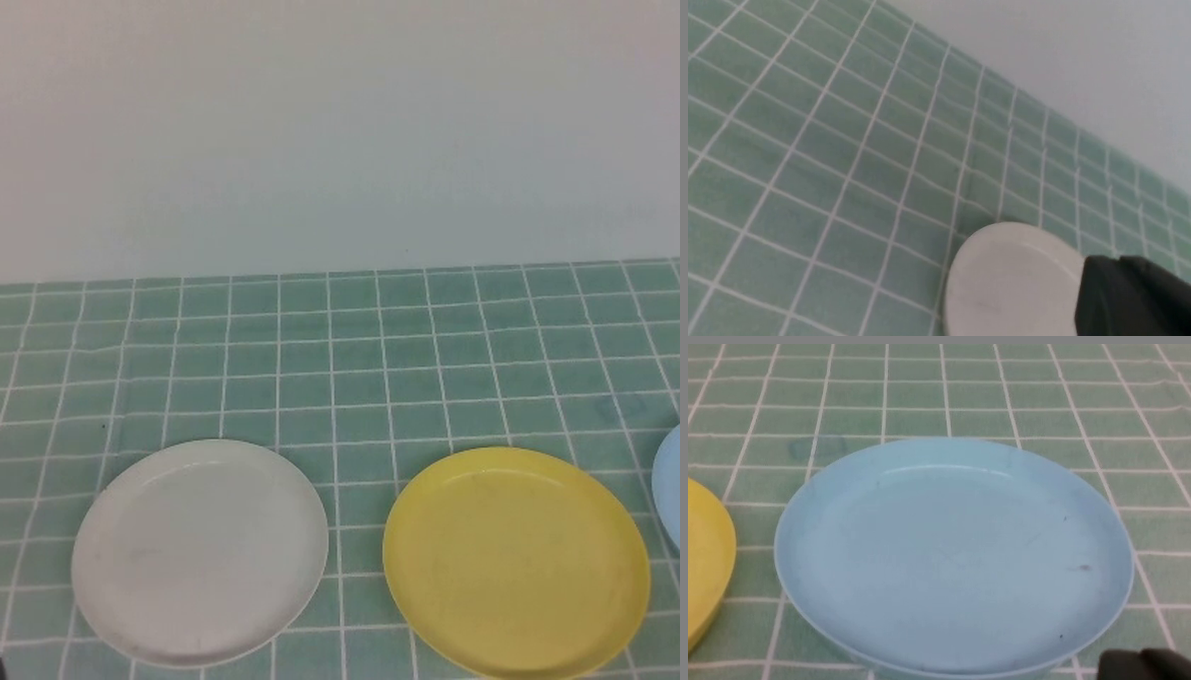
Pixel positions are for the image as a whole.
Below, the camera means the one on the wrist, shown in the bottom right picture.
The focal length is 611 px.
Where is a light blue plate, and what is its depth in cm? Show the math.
Position in the image: (954, 556)
Edges: (774, 559), (1132, 559)
Apparent span = 1132 - 774 = 358 px
Real span ≈ 18.8 cm
Distance from the camera = focal length · real span / apparent span = 611 · 18.8 / 358 = 32.1 cm
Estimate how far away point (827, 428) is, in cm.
43.6
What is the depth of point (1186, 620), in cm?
31.3
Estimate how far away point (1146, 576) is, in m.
0.34
